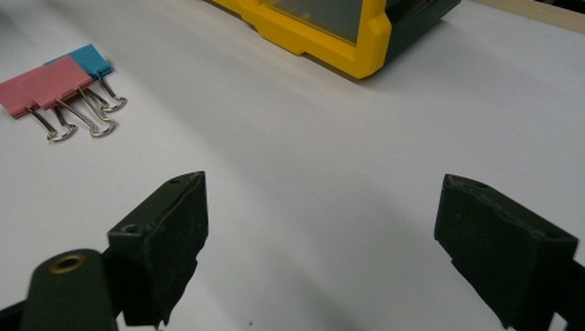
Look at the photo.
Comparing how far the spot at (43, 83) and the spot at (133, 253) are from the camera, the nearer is the spot at (133, 253).
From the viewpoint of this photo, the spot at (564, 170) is 18.7 cm away.
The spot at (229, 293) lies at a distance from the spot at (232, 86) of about 16.6 cm.
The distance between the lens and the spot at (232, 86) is 25.2 cm.
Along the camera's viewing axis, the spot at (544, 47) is 26.5 cm out.
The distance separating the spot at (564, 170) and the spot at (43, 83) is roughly 37.8 cm.
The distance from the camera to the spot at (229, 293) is 15.5 cm.
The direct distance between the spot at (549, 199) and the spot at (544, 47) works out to 17.0 cm.
